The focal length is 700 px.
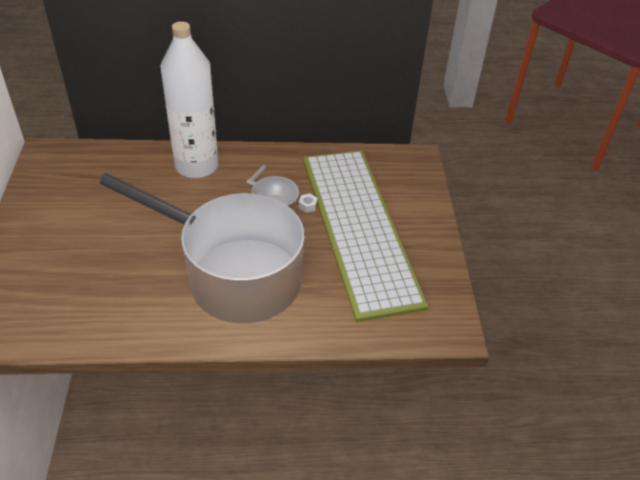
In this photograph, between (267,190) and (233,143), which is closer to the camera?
(267,190)

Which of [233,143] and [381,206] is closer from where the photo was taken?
[381,206]

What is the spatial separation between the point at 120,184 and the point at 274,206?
26.2 cm

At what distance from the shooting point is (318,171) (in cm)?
143.5

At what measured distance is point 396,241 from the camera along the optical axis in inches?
51.38

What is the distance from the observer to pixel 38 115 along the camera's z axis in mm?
2605

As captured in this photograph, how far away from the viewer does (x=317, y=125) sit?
74.86 inches

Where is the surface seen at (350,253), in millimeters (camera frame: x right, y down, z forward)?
(57, 25, 1283)

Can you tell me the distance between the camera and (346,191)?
1.40m

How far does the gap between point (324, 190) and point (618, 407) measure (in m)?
1.05

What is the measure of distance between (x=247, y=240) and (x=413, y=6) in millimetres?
748

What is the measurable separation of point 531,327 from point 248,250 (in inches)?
41.74

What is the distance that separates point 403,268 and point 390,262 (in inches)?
1.05

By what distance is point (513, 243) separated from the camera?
7.359ft

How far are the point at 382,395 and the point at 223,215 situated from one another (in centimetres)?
80.8

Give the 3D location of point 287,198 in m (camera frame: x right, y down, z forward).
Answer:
(-0.065, -0.082, 1.393)

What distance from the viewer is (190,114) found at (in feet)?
4.34

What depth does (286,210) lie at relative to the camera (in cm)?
122.2

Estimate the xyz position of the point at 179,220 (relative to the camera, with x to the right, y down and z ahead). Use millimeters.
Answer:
(-236, -33, 1193)

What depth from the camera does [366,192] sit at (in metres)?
1.40
